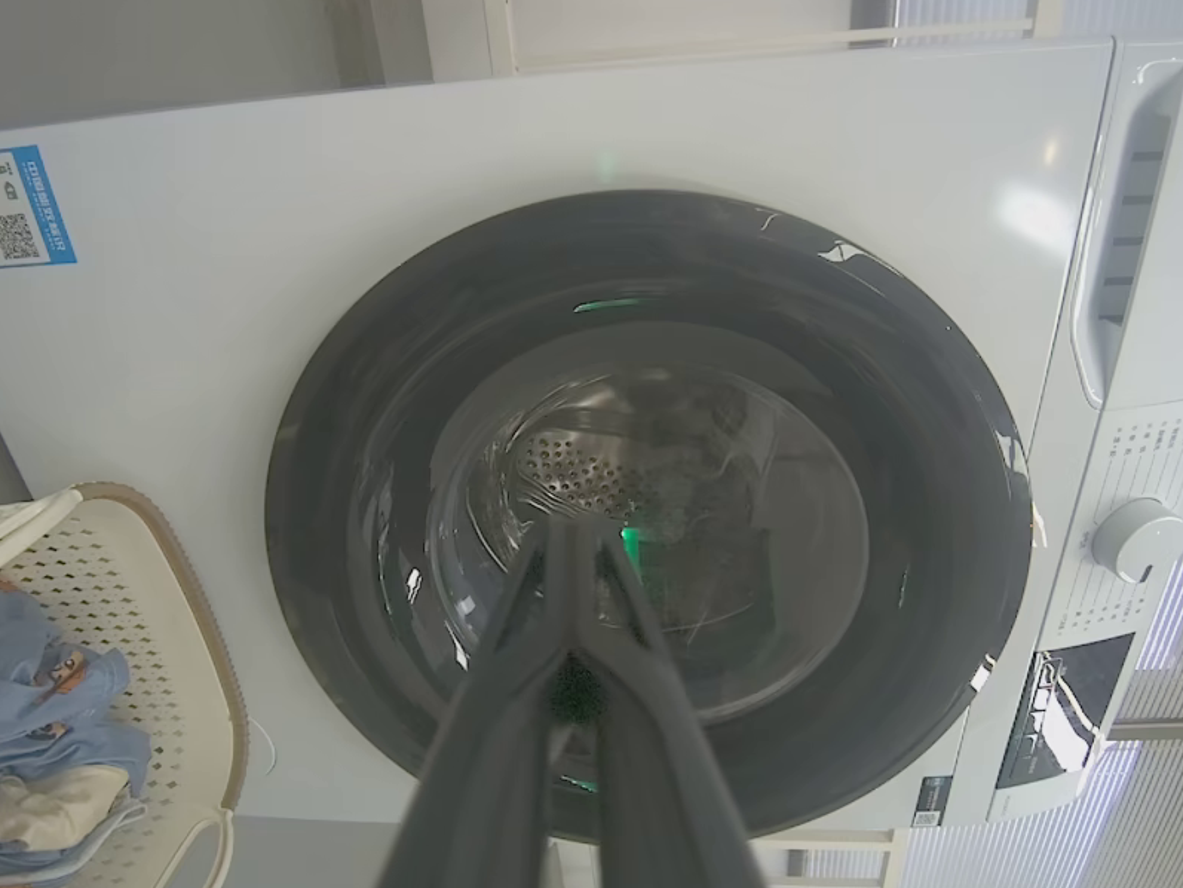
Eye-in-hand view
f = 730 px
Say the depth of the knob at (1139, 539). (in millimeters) Around 486 millimeters.
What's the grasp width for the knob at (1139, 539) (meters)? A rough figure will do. I'd say 0.05 meters.
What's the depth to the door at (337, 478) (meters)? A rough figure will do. Close to 0.47 meters.
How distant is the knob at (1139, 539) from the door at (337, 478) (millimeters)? I get 537 millimeters.
